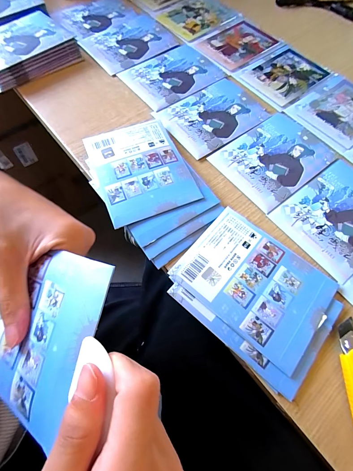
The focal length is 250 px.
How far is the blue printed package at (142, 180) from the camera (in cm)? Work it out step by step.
Endpoints: (97, 187), (181, 156)
Actual size: about 11.3 cm
Size in the image = sqrt((181 - 97)^2 + (187 - 156)^2) = 90 px
Distance from the camera = focal length * actual size / size in the image = 250 * 11.3 / 90 = 31.4 cm
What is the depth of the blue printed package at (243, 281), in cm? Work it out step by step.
Endpoints: (187, 250), (312, 337)
Actual size: about 15.9 cm
Size in the image = sqrt((312 - 187)^2 + (337 - 250)^2) = 152 px
Distance from the camera = focal length * actual size / size in the image = 250 * 15.9 / 152 = 26.2 cm
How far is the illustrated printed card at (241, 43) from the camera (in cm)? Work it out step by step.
Endpoints: (193, 46), (278, 41)
Actual size: about 14.9 cm
Size in the image = sqrt((278 - 193)^2 + (46 - 41)^2) = 85 px
Distance from the camera = focal length * actual size / size in the image = 250 * 14.9 / 85 = 43.8 cm
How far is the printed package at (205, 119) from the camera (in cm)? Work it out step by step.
Endpoints: (153, 113), (271, 115)
Actual size: about 17.2 cm
Size in the image = sqrt((271 - 153)^2 + (115 - 113)^2) = 118 px
Distance from the camera = focal length * actual size / size in the image = 250 * 17.2 / 118 = 36.4 cm
